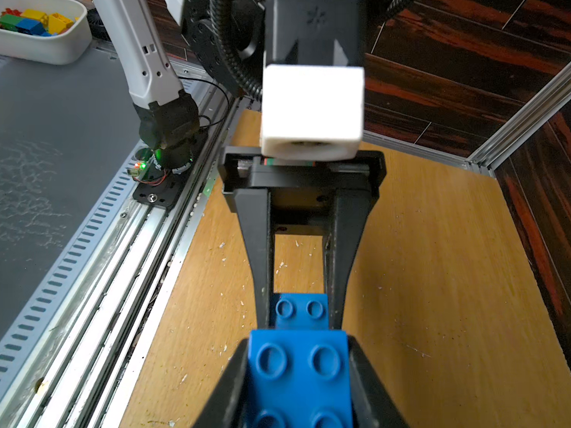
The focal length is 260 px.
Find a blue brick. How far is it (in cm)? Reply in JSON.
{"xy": [299, 394], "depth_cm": 7.2}
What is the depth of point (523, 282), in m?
0.523
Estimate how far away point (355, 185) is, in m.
0.145
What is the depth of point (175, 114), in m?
0.403
